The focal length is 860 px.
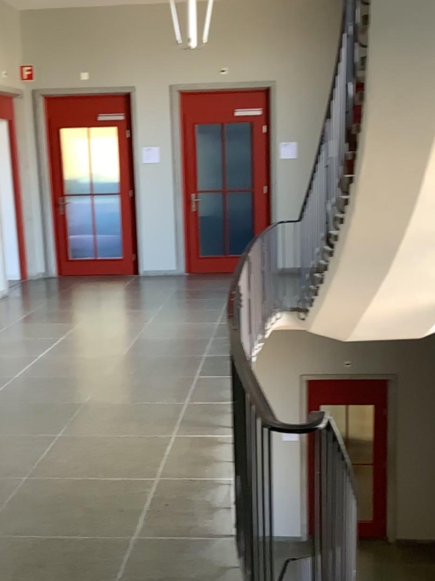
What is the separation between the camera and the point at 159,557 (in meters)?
3.46

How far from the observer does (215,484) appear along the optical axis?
421 centimetres

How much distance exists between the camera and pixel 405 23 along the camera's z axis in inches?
157

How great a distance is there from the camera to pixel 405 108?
454 centimetres

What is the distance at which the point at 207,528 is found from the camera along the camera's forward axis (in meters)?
3.72
